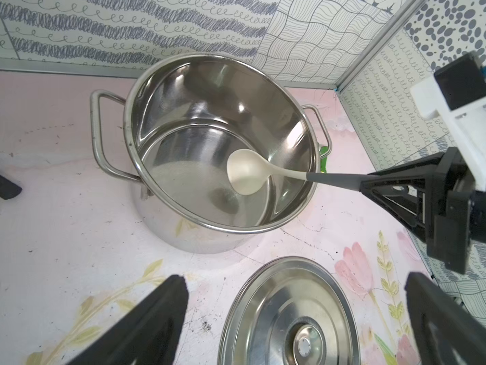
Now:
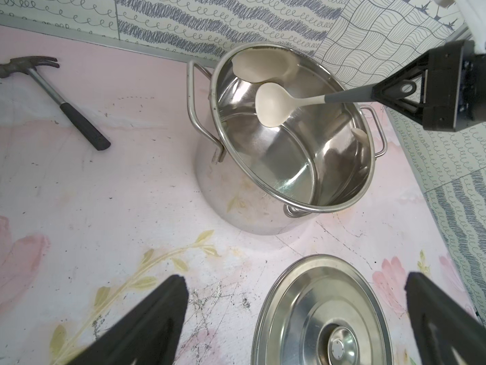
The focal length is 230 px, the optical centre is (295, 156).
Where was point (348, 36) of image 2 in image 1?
[289, 29]
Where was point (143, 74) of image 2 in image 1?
[56, 99]
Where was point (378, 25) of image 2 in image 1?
[318, 16]
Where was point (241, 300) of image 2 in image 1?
[200, 324]
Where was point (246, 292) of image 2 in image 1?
[205, 315]
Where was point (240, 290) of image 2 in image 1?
[199, 314]
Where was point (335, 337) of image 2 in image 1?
[300, 336]
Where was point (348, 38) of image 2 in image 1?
[290, 32]
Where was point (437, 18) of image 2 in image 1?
[375, 4]
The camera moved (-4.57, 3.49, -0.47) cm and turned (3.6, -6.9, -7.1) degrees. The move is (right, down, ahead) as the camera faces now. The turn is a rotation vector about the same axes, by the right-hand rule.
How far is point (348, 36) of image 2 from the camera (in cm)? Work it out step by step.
In image 1: (289, 29)
Lens distortion: small, but non-square pixels can throw off triangulation
Estimated depth ≈ 58.0 cm
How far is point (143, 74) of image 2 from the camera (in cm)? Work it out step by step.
In image 1: (56, 99)
Lens distortion: small, but non-square pixels can throw off triangulation
Estimated depth ≈ 42.1 cm
